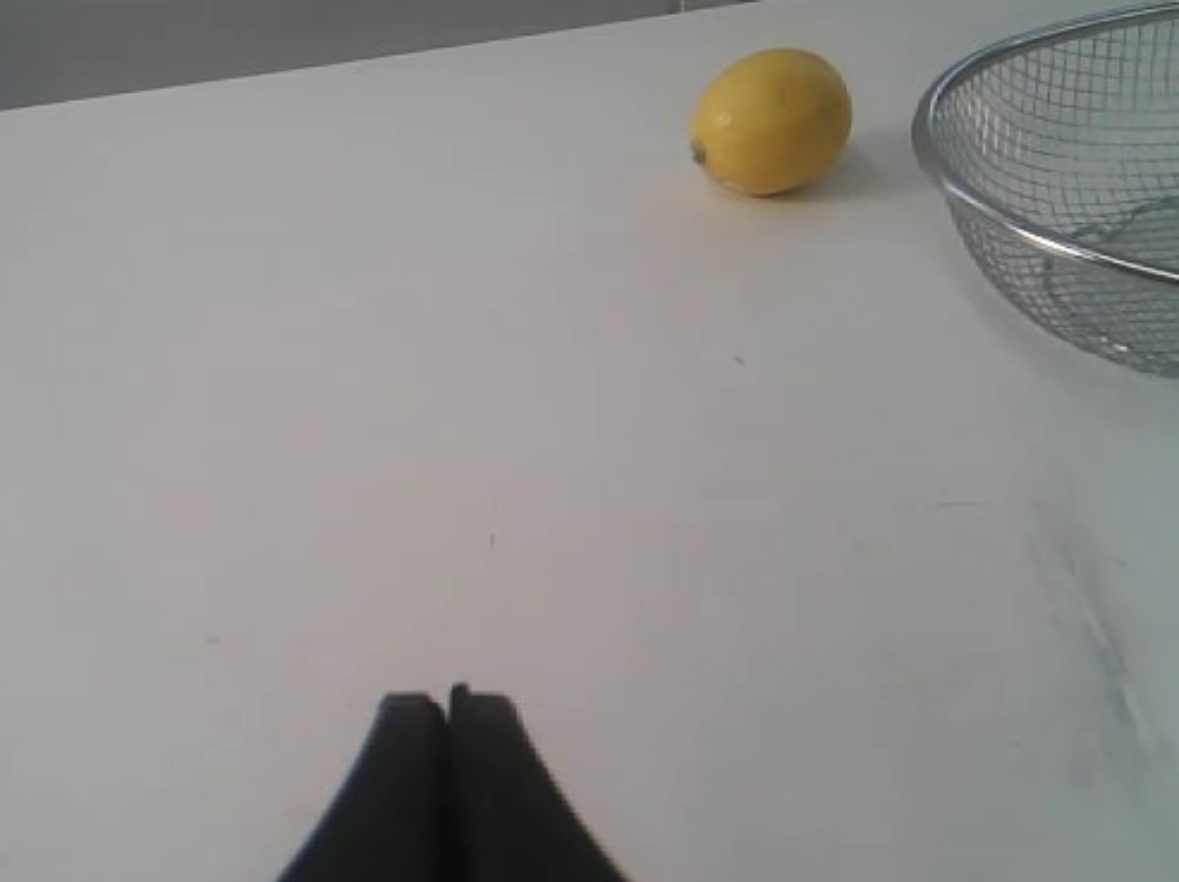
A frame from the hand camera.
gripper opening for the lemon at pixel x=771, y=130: 6.1 cm.
